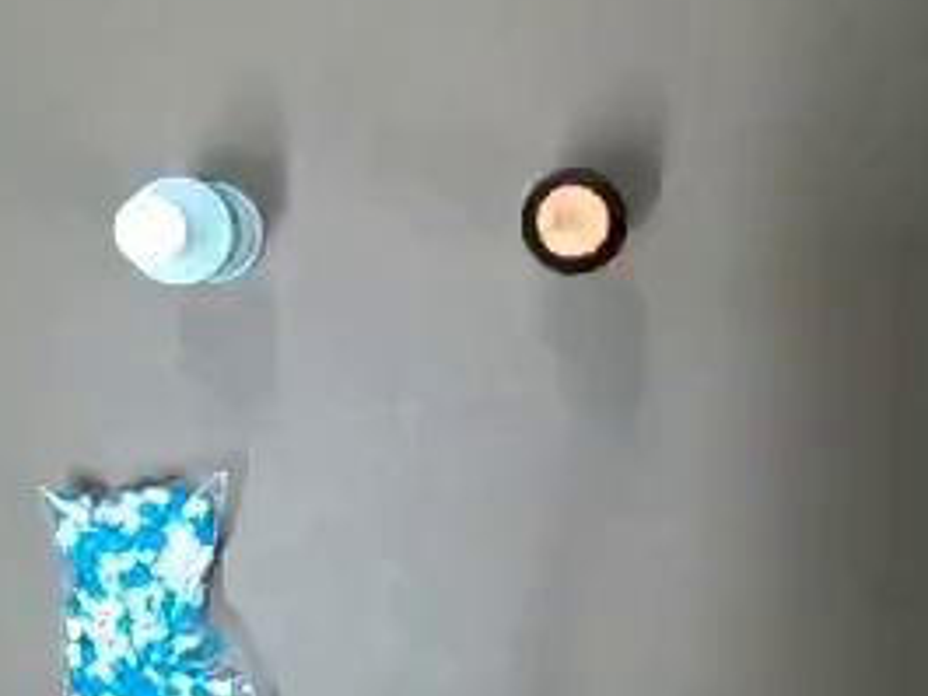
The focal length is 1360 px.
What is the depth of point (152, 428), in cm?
64.9
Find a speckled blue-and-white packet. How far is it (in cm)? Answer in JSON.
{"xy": [152, 669], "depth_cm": 65.0}
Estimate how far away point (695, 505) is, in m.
0.651
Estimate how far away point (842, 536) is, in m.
0.651
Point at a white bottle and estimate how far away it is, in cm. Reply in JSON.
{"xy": [183, 232], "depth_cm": 55.0}
